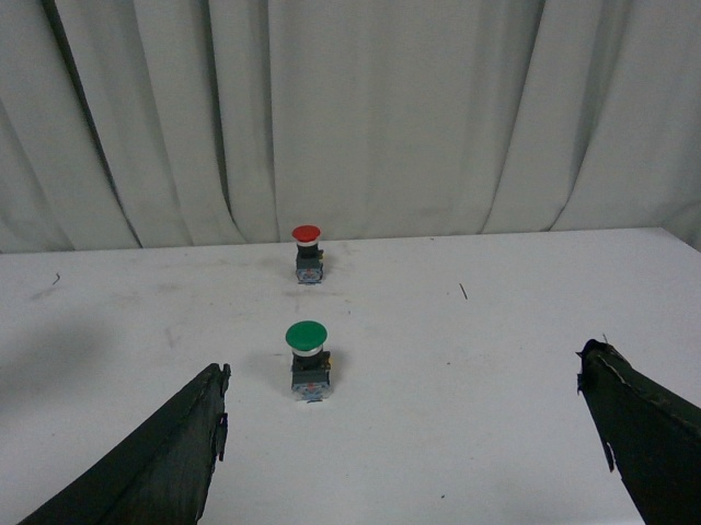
The green button at pixel <305, 336> measures 4 cm across.
Checking the red button at pixel <305, 234> against the green button at pixel <305, 336>, the farther from the camera turns out to be the red button.
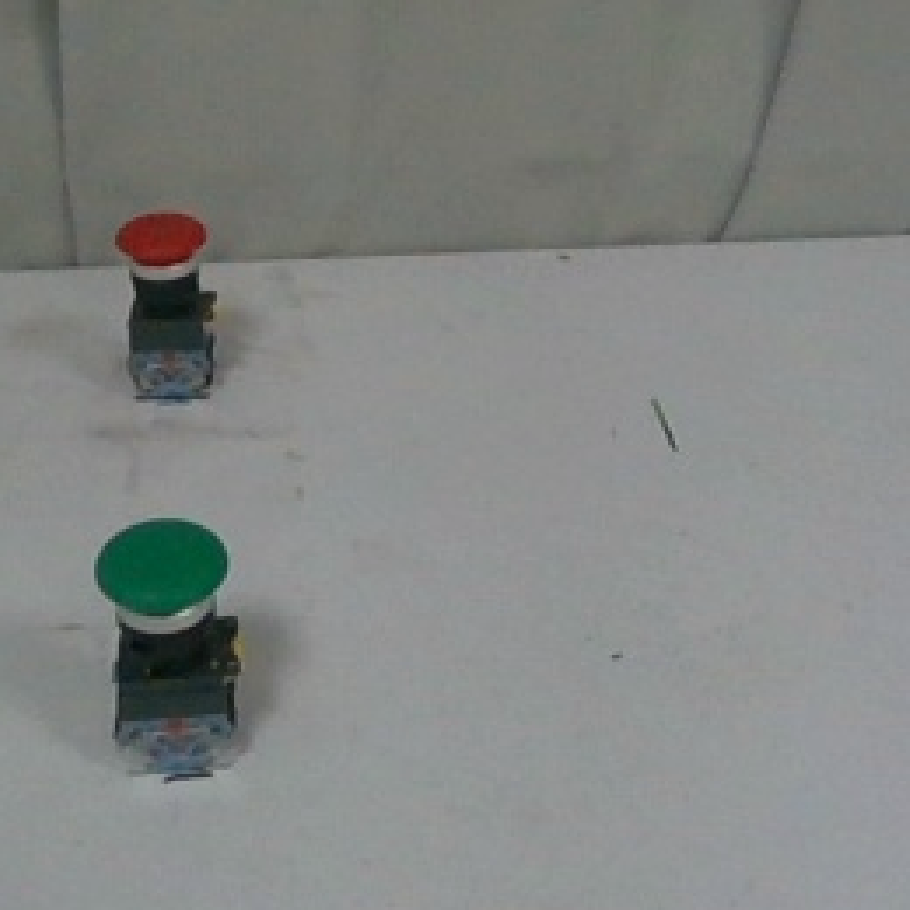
Checking the red button at pixel <166, 236> against the green button at pixel <166, 568>, the farther from the camera turns out to be the red button.
